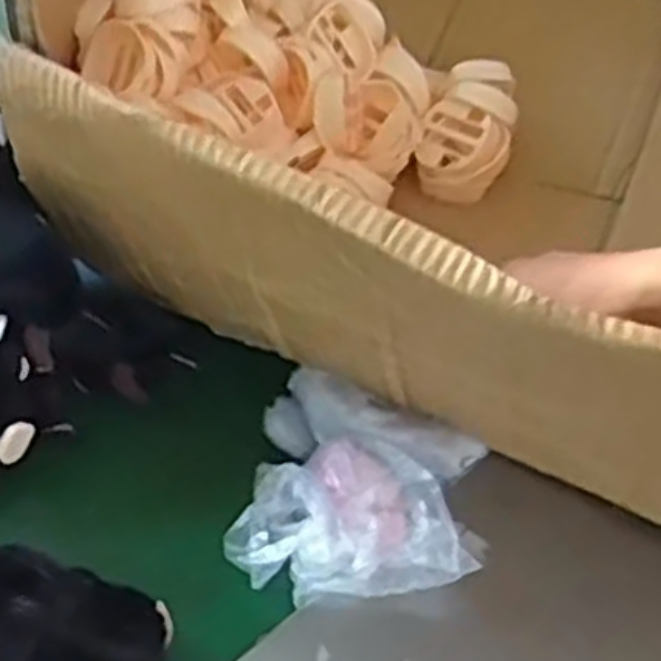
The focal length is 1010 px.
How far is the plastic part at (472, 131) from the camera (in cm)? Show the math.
Edges: (480, 59), (452, 205)
Physical size ≈ 10.8 cm
Apparent size = √((480 - 452)² + (205 - 59)²) = 149 px
Depth = focal length · physical size / apparent size = 1010 · 10.8 / 149 = 73.2 cm
